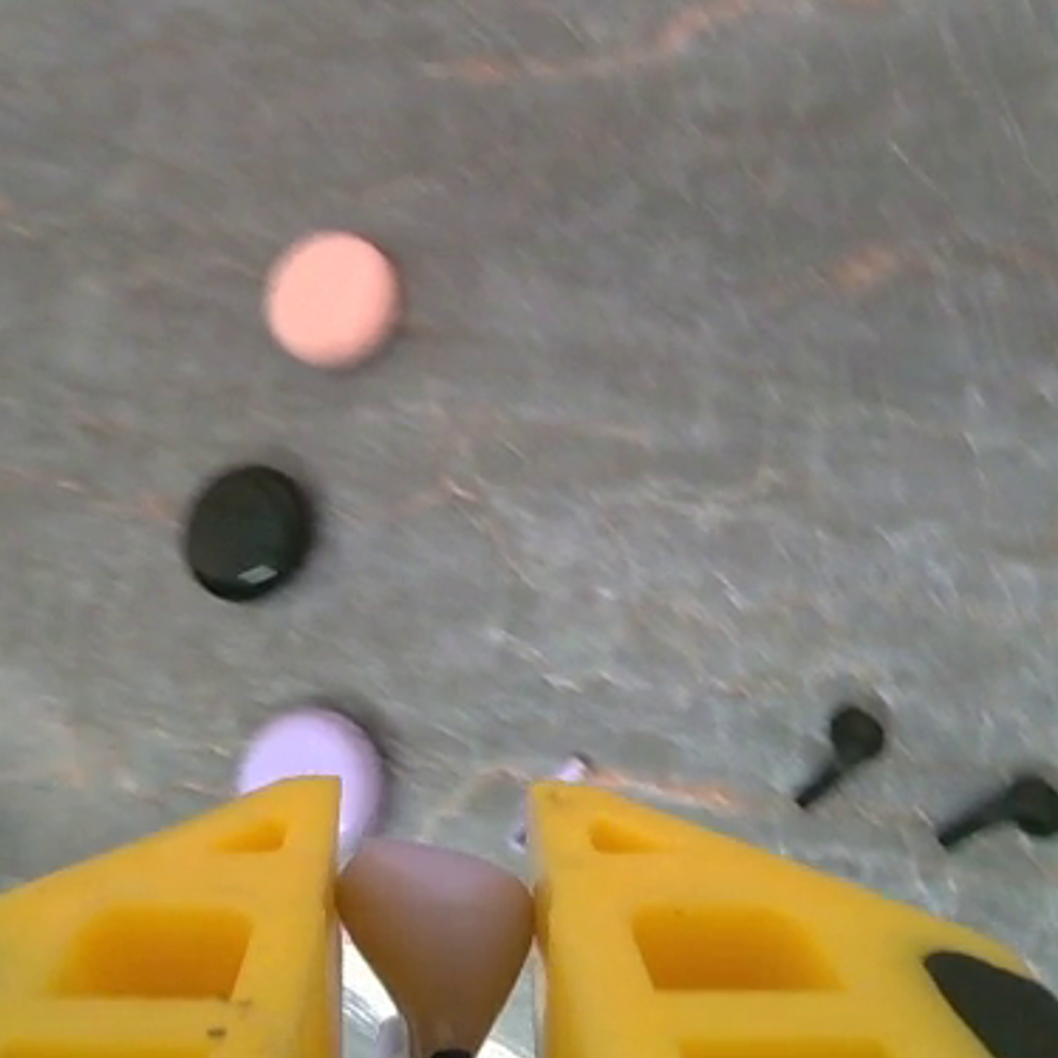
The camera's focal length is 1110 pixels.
From the viewpoint of someone looking out from the camera, is the pink puck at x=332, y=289 on their left or right?
Left
If a marble started at the pink puck and rolled straight toward the left edge of the photo, would it cross the photo's centre line?
No
